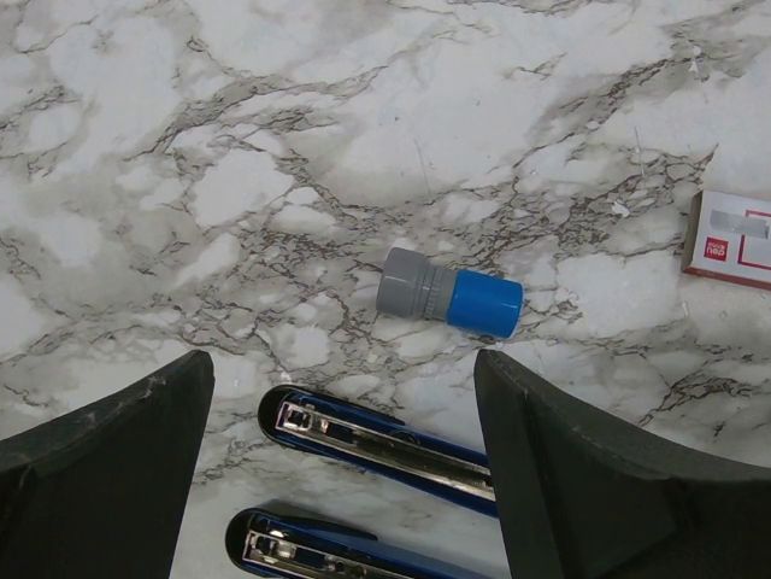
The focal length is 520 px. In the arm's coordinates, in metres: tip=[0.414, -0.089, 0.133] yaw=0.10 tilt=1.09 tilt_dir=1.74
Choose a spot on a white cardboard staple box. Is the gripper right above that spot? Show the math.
White cardboard staple box: pixel (761, 244)
Spot straight below the gripper: (384, 382)
Offset right in the image: about 0.178 m
Offset up in the image: about 0.060 m
Image right, in the arm's axes = (cos(yaw), sin(yaw)) = (cos(0.10), sin(0.10)) = (0.995, 0.100)
Image up, in the arm's axes = (-sin(yaw), cos(yaw)) = (-0.100, 0.995)
Move = offset right * image right + offset up * image up = 0.178 * (0.995, 0.100) + 0.060 * (-0.100, 0.995) = (0.171, 0.077) m
New position = tip + move = (0.414, -0.089) + (0.171, 0.077) = (0.585, -0.012) m
Distance to move = sqrt(0.171^2 + 0.077^2) = 0.188 m
Lined up (within 0.02 m)? 0.188 >= 0.02, so no
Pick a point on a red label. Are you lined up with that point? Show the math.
Red label: pixel (716, 252)
Spot straight below the gripper: (384, 382)
Offset right in the image: about 0.157 m
Offset up in the image: about 0.057 m
Image right, in the arm's axes = (cos(yaw), sin(yaw)) = (cos(0.10), sin(0.10)) = (0.995, 0.100)
Image up, in the arm's axes = (-sin(yaw), cos(yaw)) = (-0.100, 0.995)
Move = offset right * image right + offset up * image up = 0.157 * (0.995, 0.100) + 0.057 * (-0.100, 0.995) = (0.151, 0.072) m
New position = tip + move = (0.414, -0.089) + (0.151, 0.072) = (0.565, -0.017) m
Distance to move = sqrt(0.151^2 + 0.072^2) = 0.167 m
Lined up (within 0.02 m)? 0.167 >= 0.02, so no
